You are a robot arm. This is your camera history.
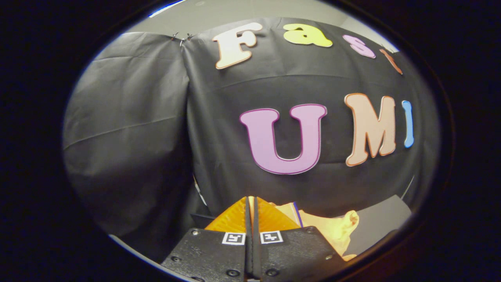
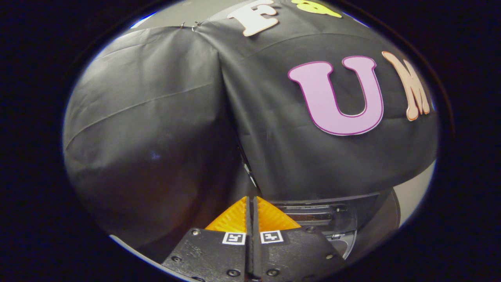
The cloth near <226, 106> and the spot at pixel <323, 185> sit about four hundred ninety-seven millimetres from each other.
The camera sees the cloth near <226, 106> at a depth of four hundred six millimetres.
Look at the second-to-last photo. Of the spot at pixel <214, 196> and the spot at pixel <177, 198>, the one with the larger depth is the spot at pixel <214, 196>.
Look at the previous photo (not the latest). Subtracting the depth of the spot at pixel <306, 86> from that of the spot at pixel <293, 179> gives ninety-nine millimetres.
